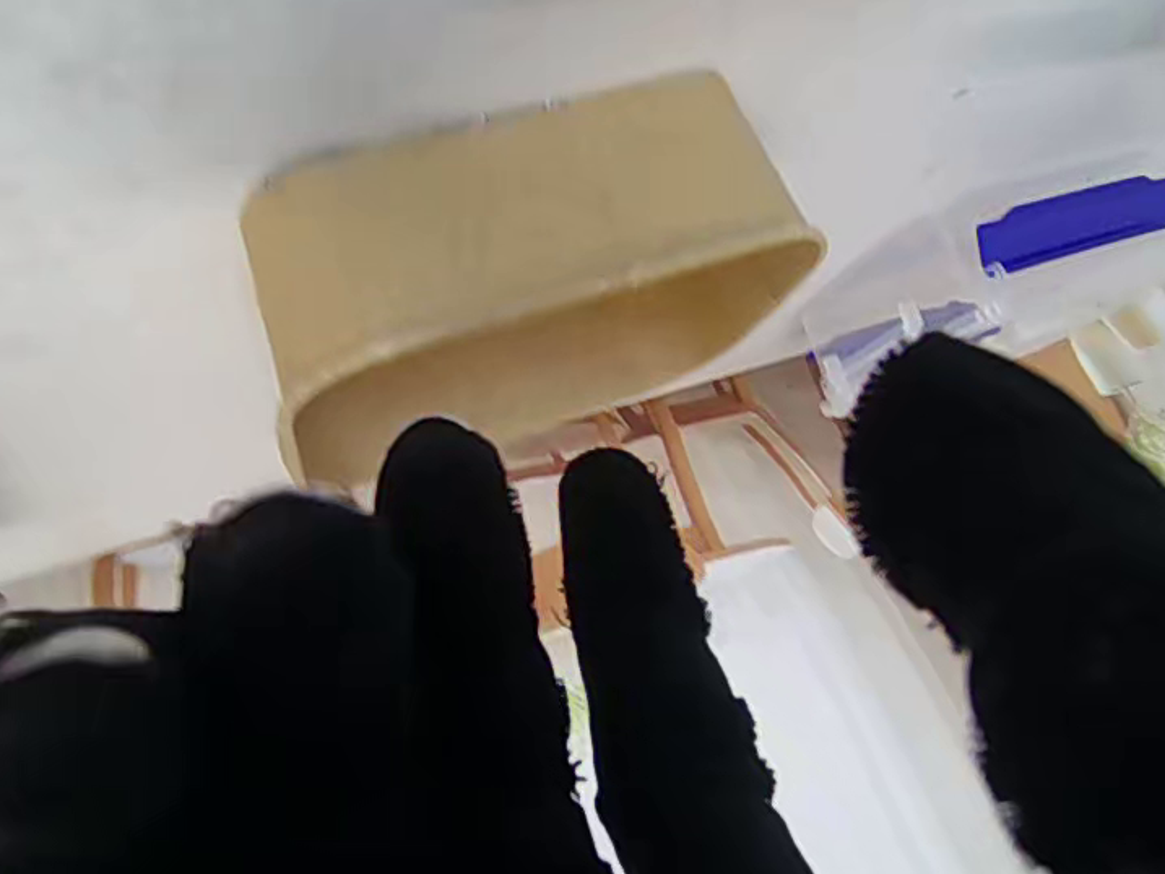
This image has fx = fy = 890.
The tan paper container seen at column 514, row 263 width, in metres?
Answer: Around 0.14 metres, I'd say.
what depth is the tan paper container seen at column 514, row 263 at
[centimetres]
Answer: About 22 centimetres from the camera.
